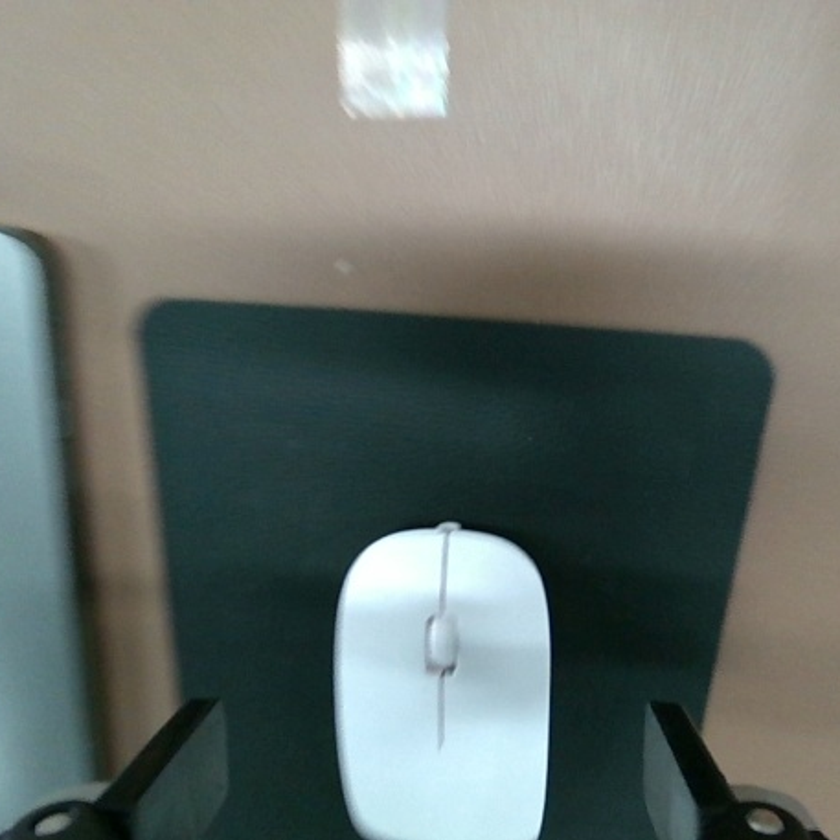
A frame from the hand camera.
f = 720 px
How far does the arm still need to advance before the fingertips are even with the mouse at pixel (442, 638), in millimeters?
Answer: About 35 millimeters along the axis.
